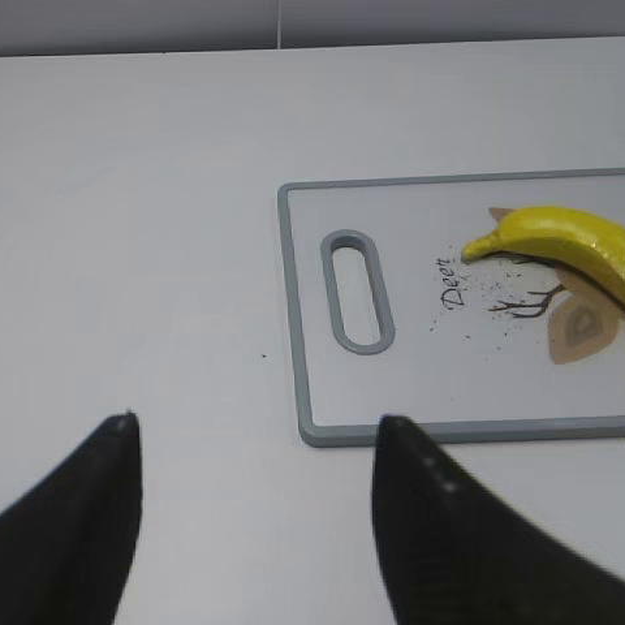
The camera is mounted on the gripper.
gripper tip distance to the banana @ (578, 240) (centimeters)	38.0
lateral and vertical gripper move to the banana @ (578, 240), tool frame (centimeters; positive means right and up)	(21.5, -4.3)
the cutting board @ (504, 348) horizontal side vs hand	right
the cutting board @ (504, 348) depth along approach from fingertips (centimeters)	26.8
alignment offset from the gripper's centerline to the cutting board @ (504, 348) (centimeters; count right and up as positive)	(16.0, -10.2)
